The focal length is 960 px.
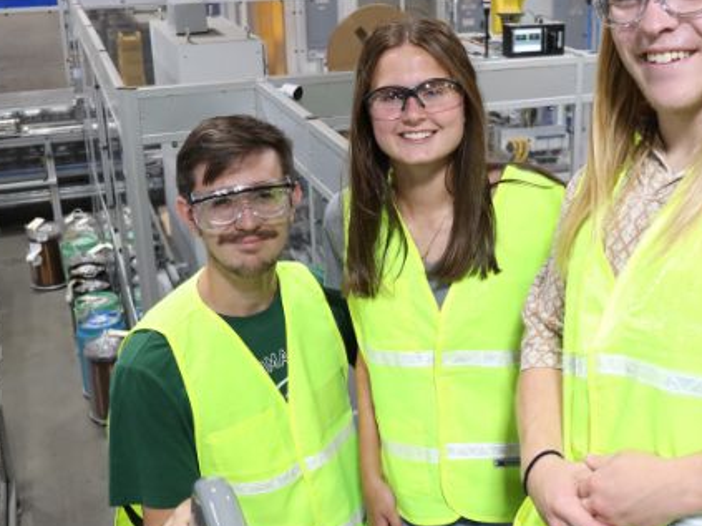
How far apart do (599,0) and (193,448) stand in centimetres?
99

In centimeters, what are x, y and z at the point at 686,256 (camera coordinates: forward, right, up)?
(107, 39, 1)

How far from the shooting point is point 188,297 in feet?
5.60

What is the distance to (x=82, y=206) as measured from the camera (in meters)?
8.48

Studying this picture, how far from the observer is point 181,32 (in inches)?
198

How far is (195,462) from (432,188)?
24.4 inches

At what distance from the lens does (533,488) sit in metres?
1.27

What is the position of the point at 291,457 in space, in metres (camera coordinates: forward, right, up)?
(1.75, -0.10, -0.35)

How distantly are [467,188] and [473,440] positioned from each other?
44cm

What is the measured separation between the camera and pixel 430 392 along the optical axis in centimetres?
168

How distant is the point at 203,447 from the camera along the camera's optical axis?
1.67m

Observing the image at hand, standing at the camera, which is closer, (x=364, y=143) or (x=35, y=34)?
(x=364, y=143)

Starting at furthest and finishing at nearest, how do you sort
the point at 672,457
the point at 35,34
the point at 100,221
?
the point at 35,34
the point at 100,221
the point at 672,457

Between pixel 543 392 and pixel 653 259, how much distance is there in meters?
0.30

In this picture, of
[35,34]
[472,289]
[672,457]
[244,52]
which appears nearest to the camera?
[672,457]

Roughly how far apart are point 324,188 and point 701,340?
1.69 meters

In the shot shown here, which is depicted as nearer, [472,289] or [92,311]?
[472,289]

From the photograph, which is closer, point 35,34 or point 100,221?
point 100,221

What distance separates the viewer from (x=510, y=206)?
166 cm

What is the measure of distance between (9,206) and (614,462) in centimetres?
815

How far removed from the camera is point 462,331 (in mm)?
1632

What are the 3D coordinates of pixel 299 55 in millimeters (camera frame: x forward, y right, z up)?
(9788, -502, 2092)

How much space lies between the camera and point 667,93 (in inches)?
44.1
